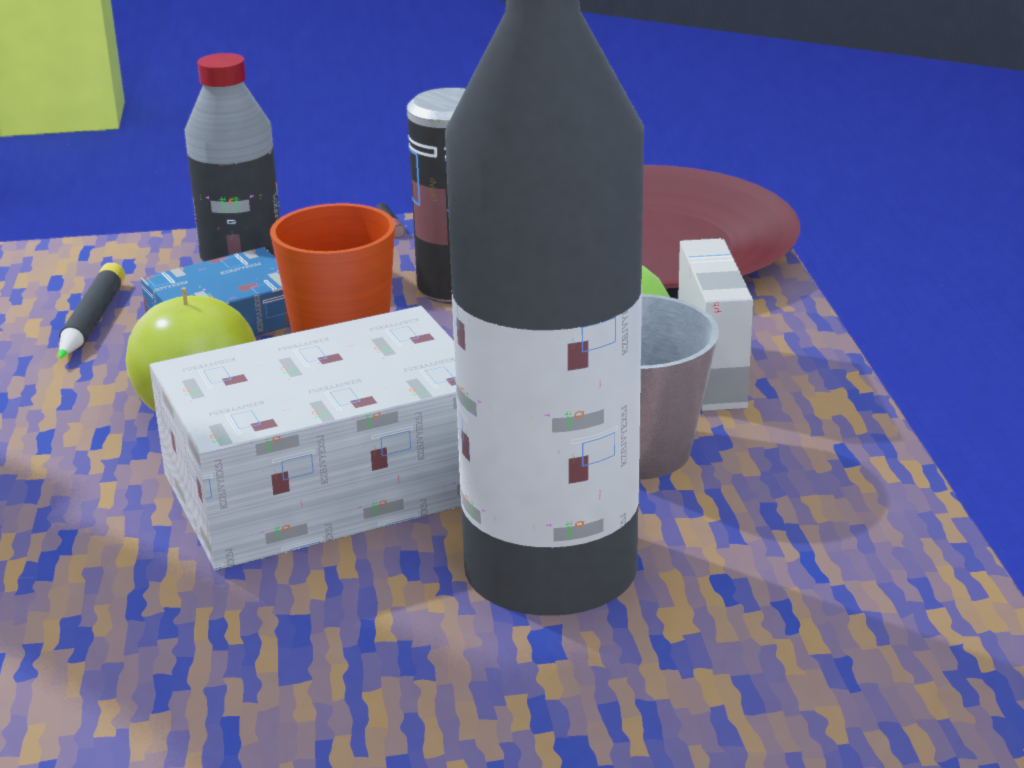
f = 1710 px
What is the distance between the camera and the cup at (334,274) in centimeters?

Approximately 97.4 cm

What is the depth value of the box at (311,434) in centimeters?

Approximately 85.5 cm

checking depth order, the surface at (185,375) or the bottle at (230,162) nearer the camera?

The surface at (185,375)

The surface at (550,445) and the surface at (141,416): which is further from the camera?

The surface at (141,416)

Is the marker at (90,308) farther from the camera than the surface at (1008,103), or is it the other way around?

The surface at (1008,103)

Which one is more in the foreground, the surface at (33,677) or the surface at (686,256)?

The surface at (33,677)

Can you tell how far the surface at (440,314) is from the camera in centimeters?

Approximately 111.9 cm

